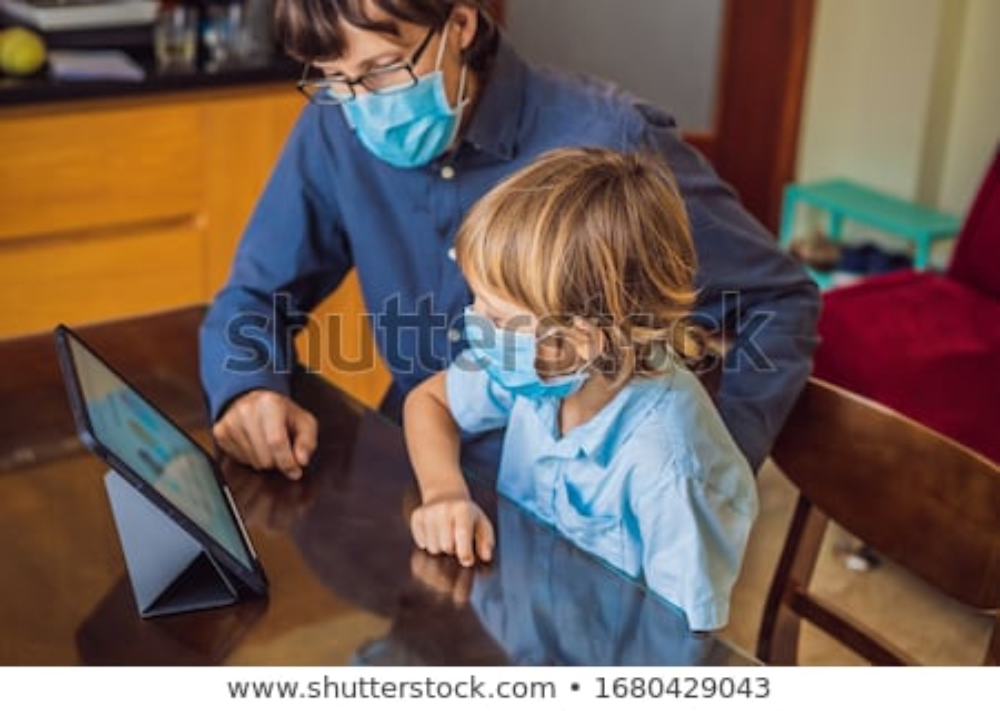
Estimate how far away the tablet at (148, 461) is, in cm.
124.1
